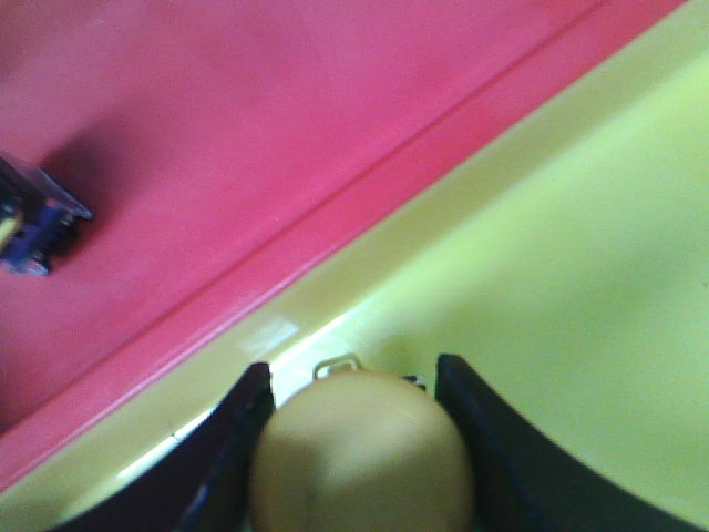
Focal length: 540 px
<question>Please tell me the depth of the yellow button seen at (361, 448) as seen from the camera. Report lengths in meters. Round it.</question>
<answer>0.09 meters</answer>
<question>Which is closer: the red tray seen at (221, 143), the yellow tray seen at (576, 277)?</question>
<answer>The yellow tray</answer>
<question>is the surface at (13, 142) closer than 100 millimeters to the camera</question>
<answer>No</answer>
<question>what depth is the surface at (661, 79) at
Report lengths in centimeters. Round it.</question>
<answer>18 centimeters</answer>
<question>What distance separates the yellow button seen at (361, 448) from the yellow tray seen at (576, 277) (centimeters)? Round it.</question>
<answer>11 centimeters</answer>
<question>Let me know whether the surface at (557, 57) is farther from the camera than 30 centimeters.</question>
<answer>No</answer>
